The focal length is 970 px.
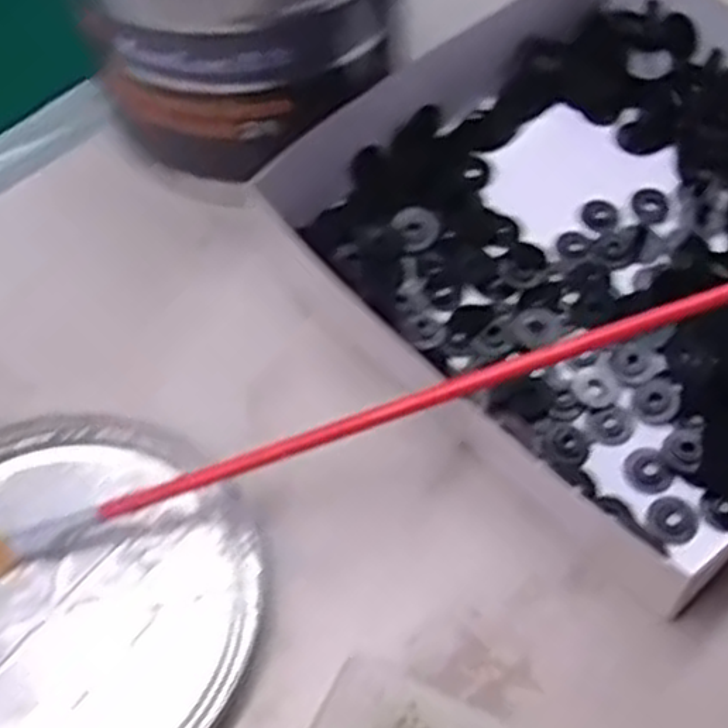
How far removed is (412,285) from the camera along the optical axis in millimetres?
367

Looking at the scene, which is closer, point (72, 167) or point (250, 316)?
point (250, 316)

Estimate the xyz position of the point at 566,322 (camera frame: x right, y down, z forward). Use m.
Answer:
(0.075, -0.015, 0.350)

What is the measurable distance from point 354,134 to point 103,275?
0.110 m

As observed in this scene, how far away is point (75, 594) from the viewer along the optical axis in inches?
12.48

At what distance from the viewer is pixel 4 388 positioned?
36.1cm

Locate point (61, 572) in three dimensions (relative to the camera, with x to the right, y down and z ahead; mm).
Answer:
(-94, 66, 321)

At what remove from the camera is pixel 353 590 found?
308 millimetres

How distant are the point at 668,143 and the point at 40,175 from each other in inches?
10.13

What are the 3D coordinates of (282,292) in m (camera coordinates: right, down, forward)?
(-0.029, -0.027, 0.376)

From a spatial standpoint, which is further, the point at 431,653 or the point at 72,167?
the point at 72,167

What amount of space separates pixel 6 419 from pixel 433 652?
16.9 cm

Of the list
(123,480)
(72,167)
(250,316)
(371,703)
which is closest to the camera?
(371,703)

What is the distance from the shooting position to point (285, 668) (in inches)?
11.77

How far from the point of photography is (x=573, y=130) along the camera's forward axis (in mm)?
409

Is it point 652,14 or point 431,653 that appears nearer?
point 431,653

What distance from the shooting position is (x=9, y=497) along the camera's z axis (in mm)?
335

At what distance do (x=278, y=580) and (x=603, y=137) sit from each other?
0.747 ft

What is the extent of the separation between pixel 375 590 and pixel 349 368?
0.084m

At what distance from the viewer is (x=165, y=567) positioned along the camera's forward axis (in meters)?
0.318

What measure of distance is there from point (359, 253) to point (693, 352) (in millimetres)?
130

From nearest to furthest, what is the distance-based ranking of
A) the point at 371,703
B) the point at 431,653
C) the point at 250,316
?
the point at 371,703 → the point at 431,653 → the point at 250,316

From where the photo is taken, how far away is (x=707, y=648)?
0.944 ft
